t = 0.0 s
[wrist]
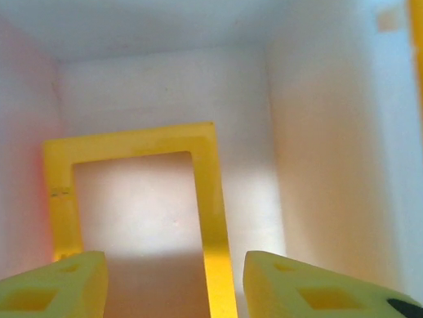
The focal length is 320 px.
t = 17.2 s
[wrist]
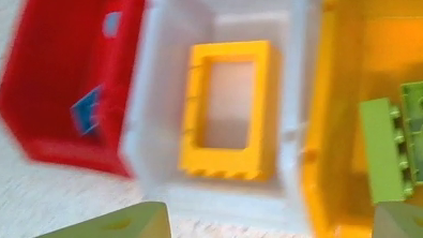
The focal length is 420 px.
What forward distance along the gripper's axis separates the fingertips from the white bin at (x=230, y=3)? 0.264 meters.
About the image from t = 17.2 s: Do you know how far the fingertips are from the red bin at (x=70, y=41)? 0.358 meters.
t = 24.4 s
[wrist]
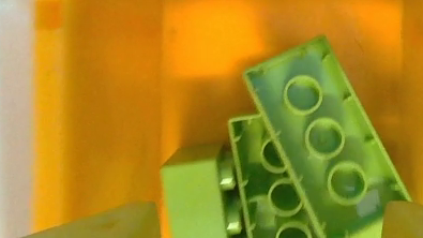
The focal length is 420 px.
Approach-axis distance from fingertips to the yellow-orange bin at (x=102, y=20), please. 0.038 meters.
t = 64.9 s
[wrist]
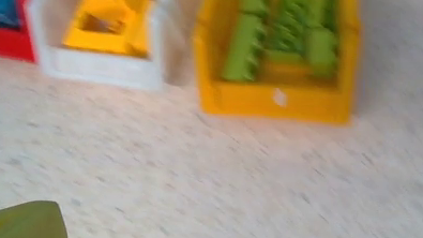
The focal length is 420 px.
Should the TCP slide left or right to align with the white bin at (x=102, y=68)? Left.
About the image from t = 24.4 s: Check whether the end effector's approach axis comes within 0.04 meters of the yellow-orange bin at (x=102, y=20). Nope.
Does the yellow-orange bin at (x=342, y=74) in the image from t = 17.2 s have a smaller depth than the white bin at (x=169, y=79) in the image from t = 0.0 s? Nope.
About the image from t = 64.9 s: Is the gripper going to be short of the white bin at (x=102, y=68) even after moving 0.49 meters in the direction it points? Nope.
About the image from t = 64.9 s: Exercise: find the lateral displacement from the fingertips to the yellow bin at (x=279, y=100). 0.009 meters to the right.
